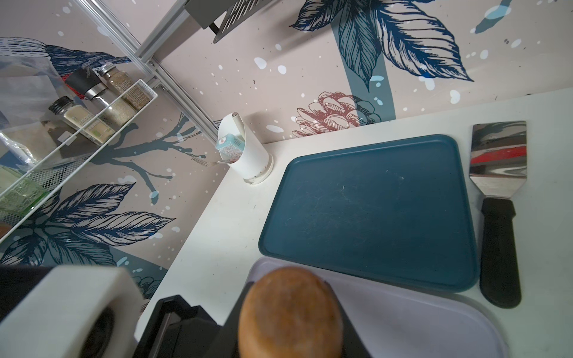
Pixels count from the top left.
**Question:** Is the separation between the steel spatula @ <499, 186> and the camera under 200 millimetres? True or false?
**Answer:** false

**Question:** Report the point-to-point distance between the steel spatula @ <499, 186> and point <239, 171>.
**Answer:** about 544 millimetres

**Question:** If I'm looking through this camera, how far away is point <308, 170>?
**Answer:** about 534 millimetres

